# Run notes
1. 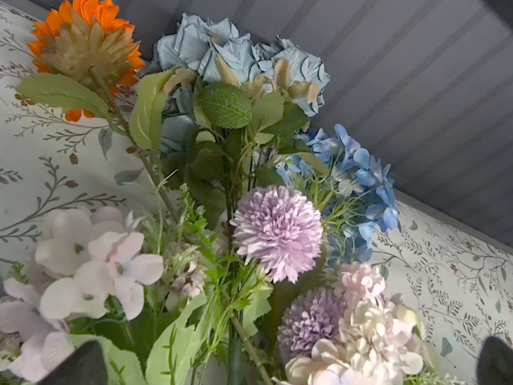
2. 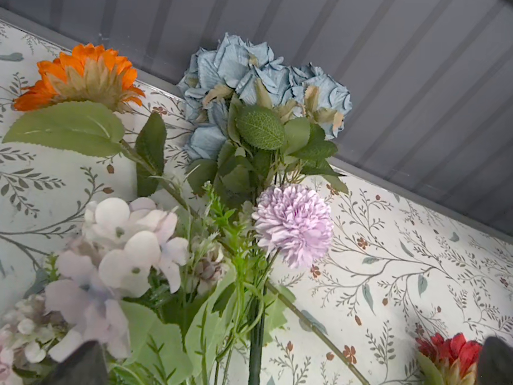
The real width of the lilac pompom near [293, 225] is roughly 0.05 m.
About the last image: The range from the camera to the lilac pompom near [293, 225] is 0.26 m.
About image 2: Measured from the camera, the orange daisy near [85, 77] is 0.33 m away.
